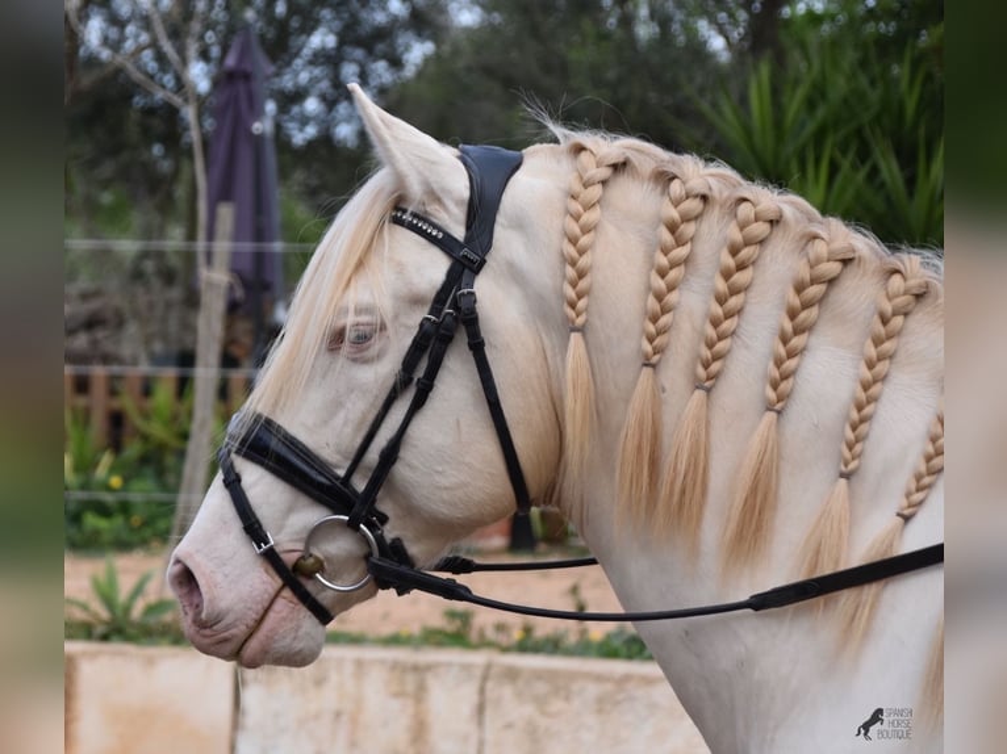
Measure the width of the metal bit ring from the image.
0.07 metres
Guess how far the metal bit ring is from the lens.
1.48 metres
